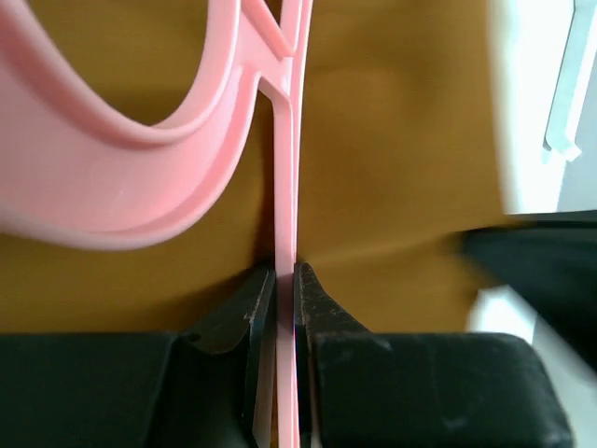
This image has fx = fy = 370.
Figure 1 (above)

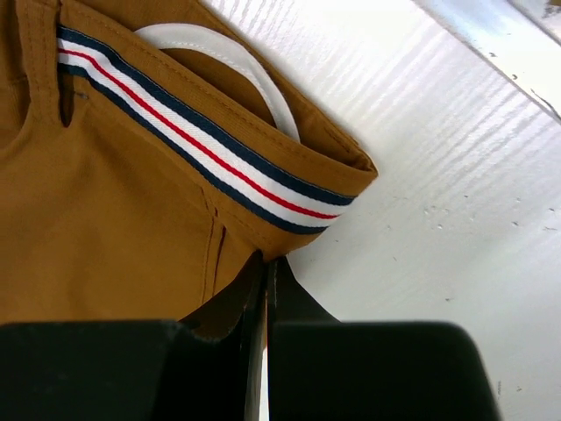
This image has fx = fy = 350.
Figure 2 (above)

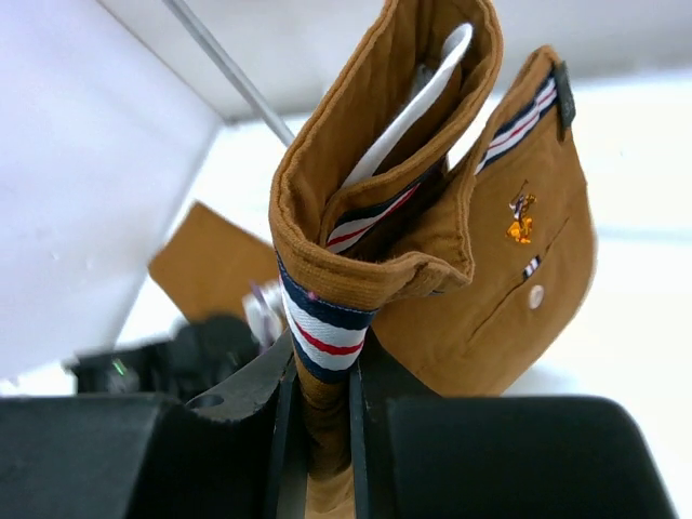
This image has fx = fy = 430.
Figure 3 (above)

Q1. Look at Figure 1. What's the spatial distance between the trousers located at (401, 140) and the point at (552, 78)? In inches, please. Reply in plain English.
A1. About 14 inches.

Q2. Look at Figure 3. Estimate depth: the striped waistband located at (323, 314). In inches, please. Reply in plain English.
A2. The striped waistband located at (323, 314) sits about 3 inches away.

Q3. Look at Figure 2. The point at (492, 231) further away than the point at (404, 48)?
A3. Yes

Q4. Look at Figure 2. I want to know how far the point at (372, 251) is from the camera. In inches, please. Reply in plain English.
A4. The depth is 6 inches.

